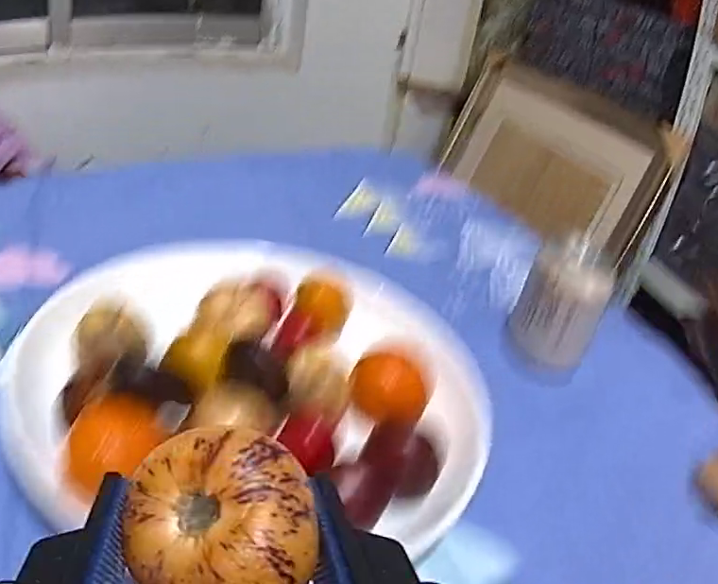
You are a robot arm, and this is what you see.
Of the two, the spot at pixel 394,338 and the spot at pixel 100,28, which is closest to the camera?
=> the spot at pixel 394,338
Would you say the spot at pixel 634,218 sits under 200 centimetres away from the camera? Write 1 for yes and 0 for no.
=> 1
How far off is the spot at pixel 277,178 from whoever took this picture in cm?
=> 59.7 centimetres
